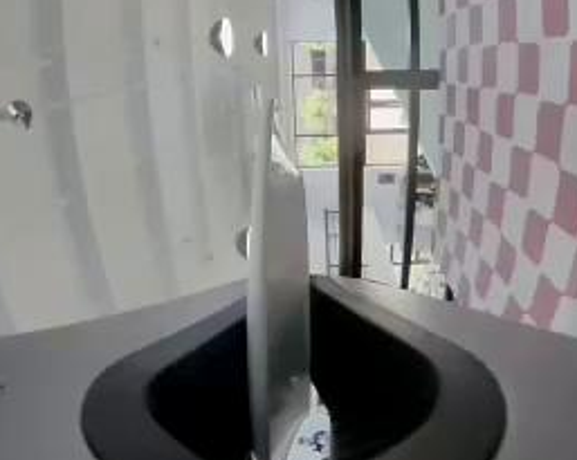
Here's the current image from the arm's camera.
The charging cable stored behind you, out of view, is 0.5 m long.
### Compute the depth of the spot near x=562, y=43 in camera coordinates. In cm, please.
33.0

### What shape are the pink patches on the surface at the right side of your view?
They are roughly square with rounded corners.

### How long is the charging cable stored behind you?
The charging cable is 0.5 m long.

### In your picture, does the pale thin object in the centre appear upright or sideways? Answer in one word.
Upright

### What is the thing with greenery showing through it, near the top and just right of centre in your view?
It is a window divided into panes.

